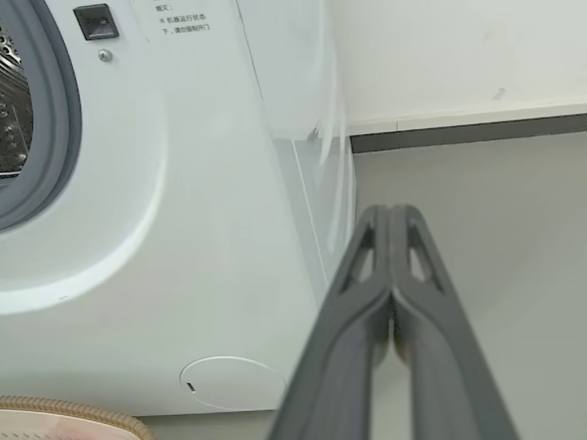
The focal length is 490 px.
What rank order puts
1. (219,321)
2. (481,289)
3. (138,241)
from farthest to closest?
1. (481,289)
2. (219,321)
3. (138,241)

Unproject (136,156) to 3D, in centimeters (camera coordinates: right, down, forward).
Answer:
(-12.1, -5.1, 41.2)

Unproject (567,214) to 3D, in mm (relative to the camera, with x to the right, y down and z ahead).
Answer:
(464, -8, 775)

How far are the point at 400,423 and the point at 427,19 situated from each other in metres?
0.69

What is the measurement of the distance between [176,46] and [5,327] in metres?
0.37

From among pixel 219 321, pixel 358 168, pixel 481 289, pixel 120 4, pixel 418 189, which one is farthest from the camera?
pixel 358 168

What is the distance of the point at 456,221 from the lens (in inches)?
32.69

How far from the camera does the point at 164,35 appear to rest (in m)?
0.32

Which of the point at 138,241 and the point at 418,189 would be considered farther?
the point at 418,189

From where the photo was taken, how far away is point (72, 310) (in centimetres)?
51.7

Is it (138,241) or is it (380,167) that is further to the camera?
(380,167)

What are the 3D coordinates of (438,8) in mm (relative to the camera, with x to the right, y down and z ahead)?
(261, -389, 852)

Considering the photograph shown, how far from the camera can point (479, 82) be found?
3.015ft

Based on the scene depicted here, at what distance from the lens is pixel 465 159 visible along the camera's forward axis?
0.96m

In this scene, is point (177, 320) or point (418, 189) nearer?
point (177, 320)

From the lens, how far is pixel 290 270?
0.45 m

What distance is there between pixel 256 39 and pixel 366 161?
28.47 inches

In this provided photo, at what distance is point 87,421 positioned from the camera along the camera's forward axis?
523 mm

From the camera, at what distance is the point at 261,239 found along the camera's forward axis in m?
0.43

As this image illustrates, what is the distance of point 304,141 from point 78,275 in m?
0.25

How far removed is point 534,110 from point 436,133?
207 mm

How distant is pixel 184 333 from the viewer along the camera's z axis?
526 millimetres

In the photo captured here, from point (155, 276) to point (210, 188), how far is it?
0.390 feet
